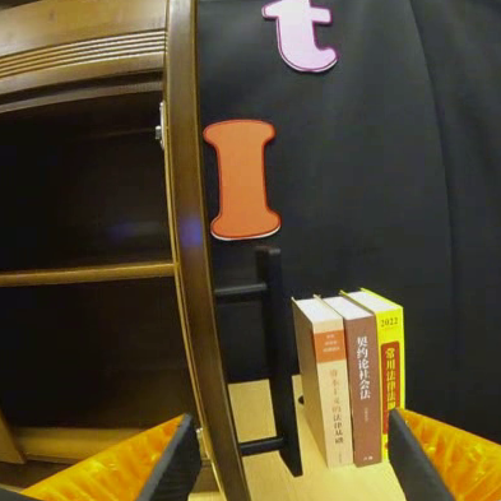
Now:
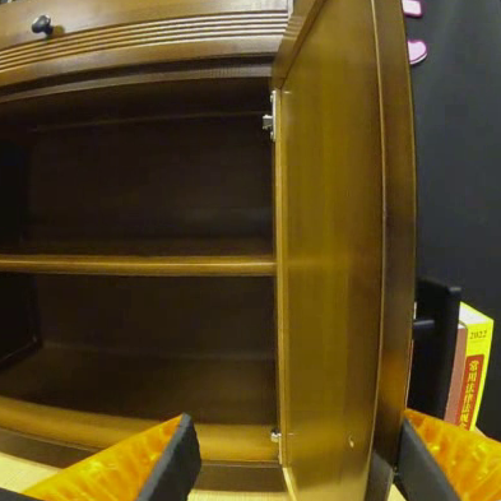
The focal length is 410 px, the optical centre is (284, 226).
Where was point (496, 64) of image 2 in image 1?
[406, 65]
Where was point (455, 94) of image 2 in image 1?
[366, 97]
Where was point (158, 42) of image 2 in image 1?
[67, 64]
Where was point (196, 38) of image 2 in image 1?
[102, 58]
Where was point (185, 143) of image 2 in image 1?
[101, 160]
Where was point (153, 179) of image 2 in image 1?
[73, 196]
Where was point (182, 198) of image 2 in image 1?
[101, 213]
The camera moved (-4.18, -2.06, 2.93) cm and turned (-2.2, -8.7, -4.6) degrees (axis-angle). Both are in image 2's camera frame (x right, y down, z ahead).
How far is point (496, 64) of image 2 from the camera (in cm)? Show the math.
Same point in image 1: (406, 65)
Lens distortion: too large to triangulate
Depth by eye ~ 105.0 cm
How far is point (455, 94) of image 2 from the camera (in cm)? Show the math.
Same point in image 1: (366, 97)
Lens distortion: too large to triangulate
Depth by eye ~ 104.6 cm
